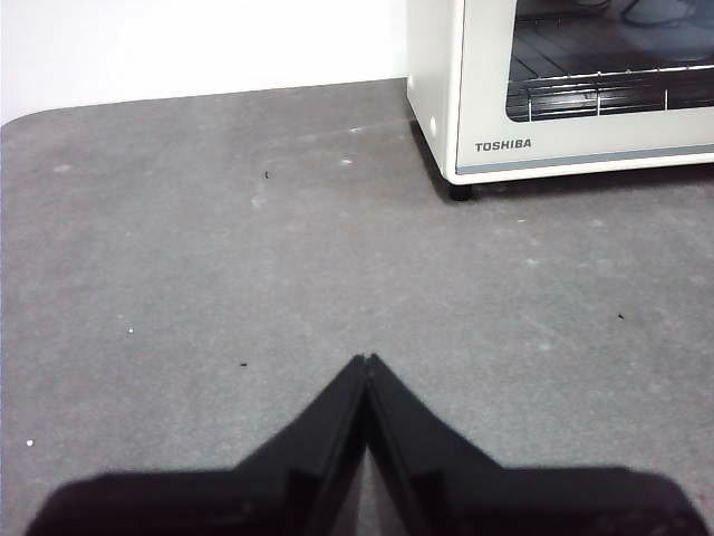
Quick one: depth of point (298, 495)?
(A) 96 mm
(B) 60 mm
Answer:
(B)
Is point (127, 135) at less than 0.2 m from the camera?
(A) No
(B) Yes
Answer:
(A)
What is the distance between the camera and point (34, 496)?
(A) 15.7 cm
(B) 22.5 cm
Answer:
(B)
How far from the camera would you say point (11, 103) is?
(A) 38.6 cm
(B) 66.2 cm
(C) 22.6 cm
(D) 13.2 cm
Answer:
(B)
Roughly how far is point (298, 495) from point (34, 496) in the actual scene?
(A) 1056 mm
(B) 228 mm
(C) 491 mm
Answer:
(B)
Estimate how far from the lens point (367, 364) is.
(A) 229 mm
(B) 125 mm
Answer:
(B)
